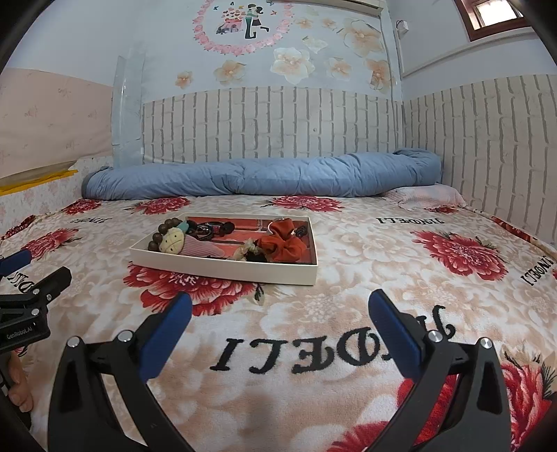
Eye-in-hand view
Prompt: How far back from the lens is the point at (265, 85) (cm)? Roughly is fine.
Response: 113

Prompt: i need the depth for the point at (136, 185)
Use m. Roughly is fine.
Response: 0.87

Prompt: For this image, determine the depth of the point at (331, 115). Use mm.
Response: 1201

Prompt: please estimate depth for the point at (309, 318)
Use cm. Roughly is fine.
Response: 24

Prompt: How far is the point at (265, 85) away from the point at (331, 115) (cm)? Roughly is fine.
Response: 46

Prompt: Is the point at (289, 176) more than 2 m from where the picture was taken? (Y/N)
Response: N

